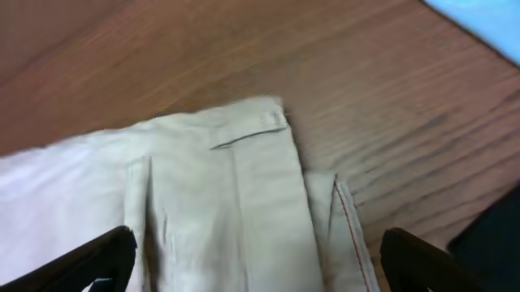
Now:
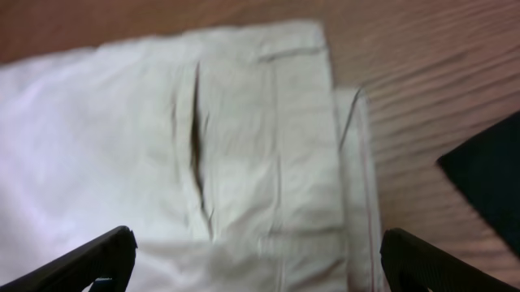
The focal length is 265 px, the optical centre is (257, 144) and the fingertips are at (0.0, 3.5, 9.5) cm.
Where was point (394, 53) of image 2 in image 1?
[369, 120]
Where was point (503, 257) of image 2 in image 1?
out of view
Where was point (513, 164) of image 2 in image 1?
out of view
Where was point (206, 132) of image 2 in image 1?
[165, 240]
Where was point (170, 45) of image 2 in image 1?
[118, 138]
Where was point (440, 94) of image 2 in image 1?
[430, 163]
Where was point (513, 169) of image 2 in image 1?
out of view
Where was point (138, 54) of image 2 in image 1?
[84, 151]
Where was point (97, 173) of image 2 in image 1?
out of view
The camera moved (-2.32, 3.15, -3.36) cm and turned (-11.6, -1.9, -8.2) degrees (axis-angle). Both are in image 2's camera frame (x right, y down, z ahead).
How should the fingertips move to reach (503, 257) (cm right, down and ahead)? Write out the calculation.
In image 1: out of view, so can't triangulate
Estimated depth ≈ 16.0 cm
Right of the camera ≈ 15.0 cm
Down from the camera ≈ 6.9 cm
From the fingertips = (right, down, depth) − fingertips = (15.0, 6.9, 16.0) − (0.0, 3.5, 9.5) = (15.0, 3.4, 6.5) cm
Would closing now pinch that exact spot? no
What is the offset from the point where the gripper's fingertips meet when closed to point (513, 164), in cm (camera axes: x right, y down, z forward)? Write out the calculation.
In image 1: out of view, so can't triangulate
Estimated depth ≈ 15.9 cm
Right of the camera ≈ 15.6 cm
Down from the camera ≈ 1.2 cm
From the fingertips = (right, down, depth) − fingertips = (15.6, 1.2, 15.9) − (0.0, 3.5, 9.5) = (15.6, -2.3, 6.4) cm
Would closing now pinch that exact spot? no
